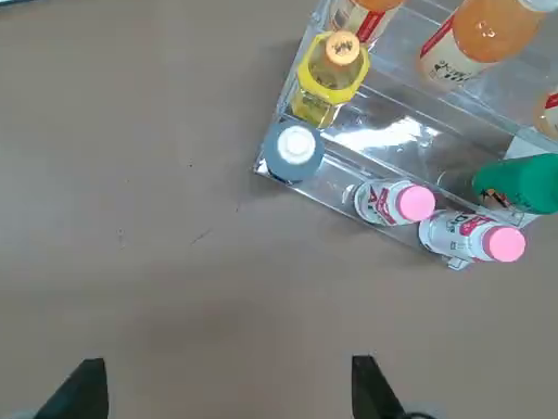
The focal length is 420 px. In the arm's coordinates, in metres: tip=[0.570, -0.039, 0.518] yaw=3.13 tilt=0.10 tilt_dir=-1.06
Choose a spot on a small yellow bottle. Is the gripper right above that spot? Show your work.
Small yellow bottle: at (333, 68)
Going straight down, the gripper lands at: (269, 238)
Offset right in the image: about 0.064 m
Offset up in the image: about 0.172 m
Image right, in the arm's axes = (cos(yaw), sin(yaw)) = (cos(3.13), sin(3.13)) = (-1.000, 0.012)
Image up, in the arm's axes = (-sin(yaw), cos(yaw)) = (-0.012, -1.000)
Move = offset right * image right + offset up * image up = 0.064 * (-1.000, 0.012) + 0.172 * (-0.012, -1.000) = (-0.066, -0.171) m
Target = tip + move = (0.570, -0.039) + (-0.066, -0.171) = (0.504, -0.210) m
Length of the move = sqrt((-0.066)^2 + (-0.171)^2) = 0.183 m
Lined up (within 0.02 m)? 0.183 >= 0.02, so no
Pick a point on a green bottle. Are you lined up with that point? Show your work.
Green bottle: at (545, 183)
Going straight down, the gripper lands at: (269, 238)
Offset right in the image: about 0.284 m
Offset up in the image: about 0.074 m
Image right, in the arm's axes = (cos(yaw), sin(yaw)) = (cos(3.13), sin(3.13)) = (-1.000, 0.012)
Image up, in the arm's axes = (-sin(yaw), cos(yaw)) = (-0.012, -1.000)
Move = offset right * image right + offset up * image up = 0.284 * (-1.000, 0.012) + 0.074 * (-0.012, -1.000) = (-0.285, -0.071) m
Target = tip + move = (0.570, -0.039) + (-0.285, -0.071) = (0.285, -0.110) m
Length of the move = sqrt((-0.285)^2 + (-0.071)^2) = 0.294 m
Lined up (within 0.02 m)? 0.294 >= 0.02, so no
